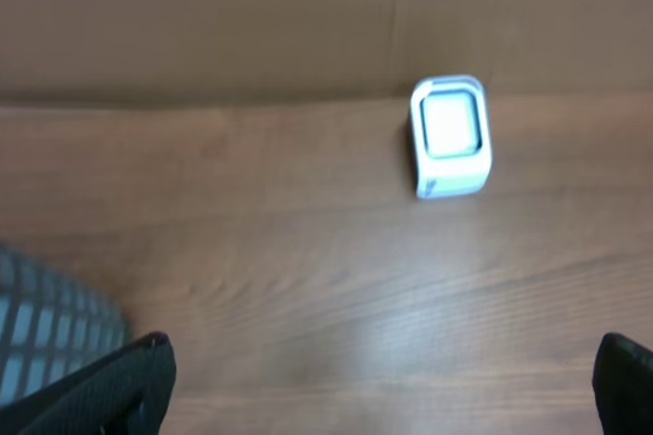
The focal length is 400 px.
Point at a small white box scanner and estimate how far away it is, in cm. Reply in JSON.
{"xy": [447, 112], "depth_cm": 48.4}
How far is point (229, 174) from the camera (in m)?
0.531
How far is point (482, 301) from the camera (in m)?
0.482
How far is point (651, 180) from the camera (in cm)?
55.6
